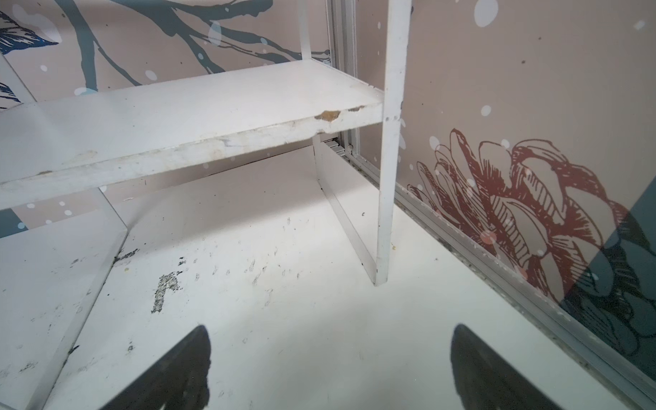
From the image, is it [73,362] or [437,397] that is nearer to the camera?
[437,397]

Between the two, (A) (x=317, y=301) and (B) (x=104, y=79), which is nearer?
(A) (x=317, y=301)

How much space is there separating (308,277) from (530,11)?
0.288 metres

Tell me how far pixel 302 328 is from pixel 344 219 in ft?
0.443

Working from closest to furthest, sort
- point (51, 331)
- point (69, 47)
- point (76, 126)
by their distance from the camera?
point (76, 126) < point (51, 331) < point (69, 47)

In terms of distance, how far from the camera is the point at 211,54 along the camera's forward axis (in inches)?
15.28

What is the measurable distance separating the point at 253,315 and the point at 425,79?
0.321 m

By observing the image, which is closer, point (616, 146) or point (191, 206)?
point (616, 146)

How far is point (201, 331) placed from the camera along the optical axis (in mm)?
90

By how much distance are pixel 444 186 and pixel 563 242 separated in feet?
0.458

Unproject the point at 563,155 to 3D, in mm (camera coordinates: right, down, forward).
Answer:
(200, -40, 200)

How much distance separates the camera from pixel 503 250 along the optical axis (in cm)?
28.5

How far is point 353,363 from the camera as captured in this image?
188 millimetres

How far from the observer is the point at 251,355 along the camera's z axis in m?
0.200

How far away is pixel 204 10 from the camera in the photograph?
0.359 m

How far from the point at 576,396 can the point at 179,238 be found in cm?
39.6

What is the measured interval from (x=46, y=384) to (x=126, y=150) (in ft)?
0.712

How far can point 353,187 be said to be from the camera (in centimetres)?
36.3

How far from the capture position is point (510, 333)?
19.1 cm

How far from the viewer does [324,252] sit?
27.5 centimetres

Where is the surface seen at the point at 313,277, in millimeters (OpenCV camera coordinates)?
(-15, 70, 251)

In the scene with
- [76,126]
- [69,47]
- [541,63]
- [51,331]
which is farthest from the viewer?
[69,47]

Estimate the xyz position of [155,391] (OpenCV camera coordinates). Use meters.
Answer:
(-0.047, 0.047, 0.067)
